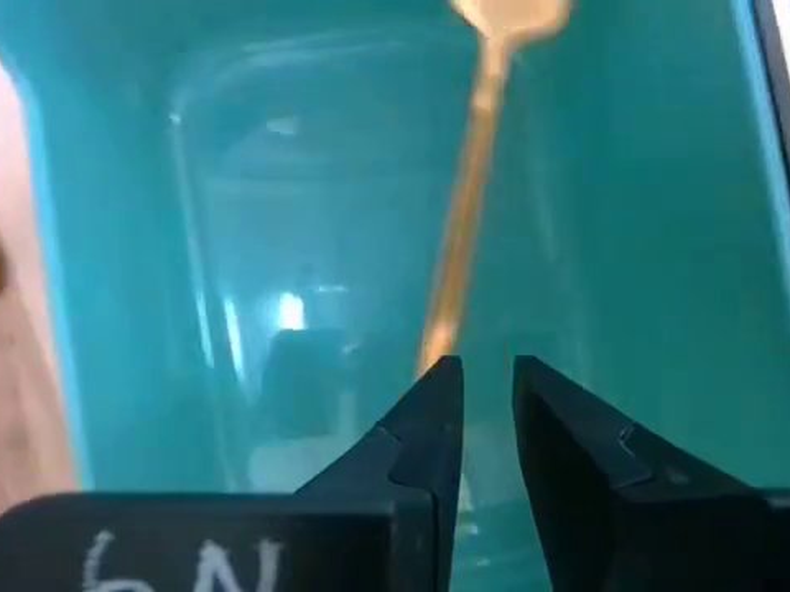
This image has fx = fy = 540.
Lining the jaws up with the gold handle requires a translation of 0.004 metres to the left and 0.022 metres up.
